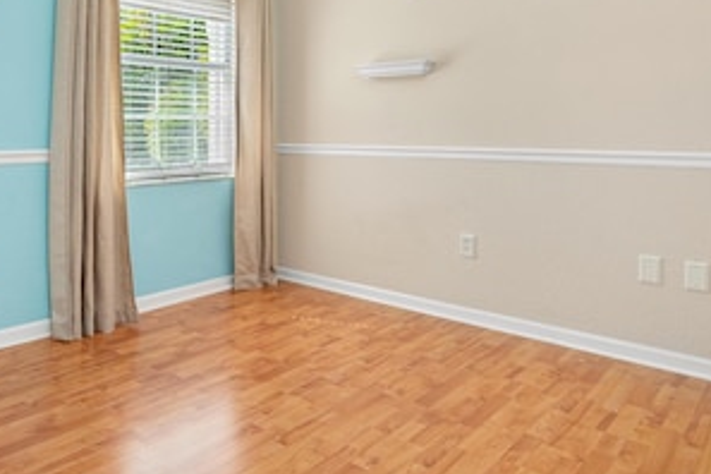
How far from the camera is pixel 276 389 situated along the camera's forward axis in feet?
9.25

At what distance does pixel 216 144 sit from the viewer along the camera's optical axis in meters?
4.17

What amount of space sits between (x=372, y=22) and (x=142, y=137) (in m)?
1.59

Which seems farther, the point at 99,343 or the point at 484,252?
the point at 484,252

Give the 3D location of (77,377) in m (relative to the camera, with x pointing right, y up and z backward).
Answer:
(-1.21, -0.61, -2.74)

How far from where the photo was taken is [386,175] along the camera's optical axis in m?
4.13

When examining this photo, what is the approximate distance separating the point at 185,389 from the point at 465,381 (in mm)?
1198

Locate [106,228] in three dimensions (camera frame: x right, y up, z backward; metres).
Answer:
(-1.30, 0.03, -3.22)

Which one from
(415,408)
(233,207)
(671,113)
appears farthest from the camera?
(233,207)

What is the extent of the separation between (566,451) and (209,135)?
8.56 ft

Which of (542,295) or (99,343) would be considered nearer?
(99,343)

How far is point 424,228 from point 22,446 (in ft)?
8.31

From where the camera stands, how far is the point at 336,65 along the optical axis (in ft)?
13.8

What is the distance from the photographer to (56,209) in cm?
307

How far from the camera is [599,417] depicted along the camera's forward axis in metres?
2.87

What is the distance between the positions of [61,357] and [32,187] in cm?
84

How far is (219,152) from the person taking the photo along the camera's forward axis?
4195mm

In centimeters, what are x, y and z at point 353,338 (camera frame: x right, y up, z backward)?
(-5, -50, -352)

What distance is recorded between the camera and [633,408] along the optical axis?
9.81ft

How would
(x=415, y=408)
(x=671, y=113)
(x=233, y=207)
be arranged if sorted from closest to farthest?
(x=415, y=408) < (x=671, y=113) < (x=233, y=207)

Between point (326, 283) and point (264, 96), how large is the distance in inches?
51.2

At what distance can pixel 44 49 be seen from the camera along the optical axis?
293cm

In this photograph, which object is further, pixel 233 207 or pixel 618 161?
pixel 233 207
